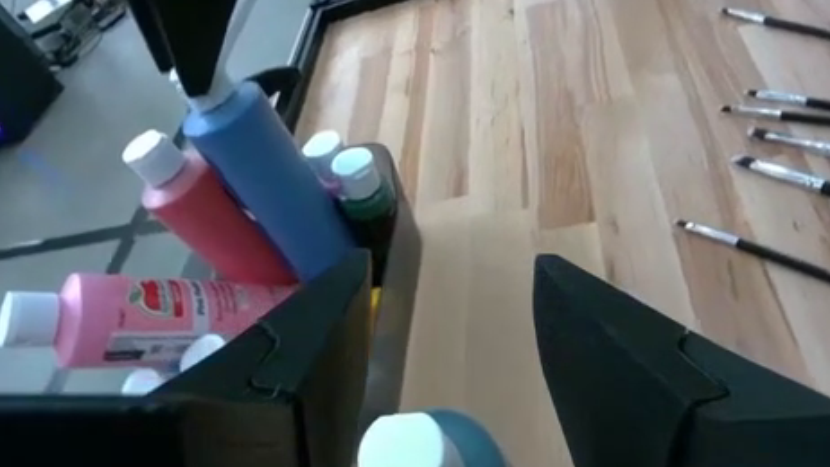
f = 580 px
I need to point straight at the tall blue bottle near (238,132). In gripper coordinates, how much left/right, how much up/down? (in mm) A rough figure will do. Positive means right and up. (-99, -23)
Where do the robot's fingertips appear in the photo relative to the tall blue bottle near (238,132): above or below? below
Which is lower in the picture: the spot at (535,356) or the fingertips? the spot at (535,356)
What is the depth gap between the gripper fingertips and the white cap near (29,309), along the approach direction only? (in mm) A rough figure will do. 149
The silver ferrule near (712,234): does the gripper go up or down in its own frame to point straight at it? down
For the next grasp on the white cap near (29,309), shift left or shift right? left
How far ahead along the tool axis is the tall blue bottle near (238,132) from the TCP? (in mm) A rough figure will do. 207
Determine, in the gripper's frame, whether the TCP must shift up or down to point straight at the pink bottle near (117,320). down
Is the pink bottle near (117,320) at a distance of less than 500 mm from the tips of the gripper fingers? yes
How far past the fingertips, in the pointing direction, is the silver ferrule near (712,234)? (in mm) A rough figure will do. 226
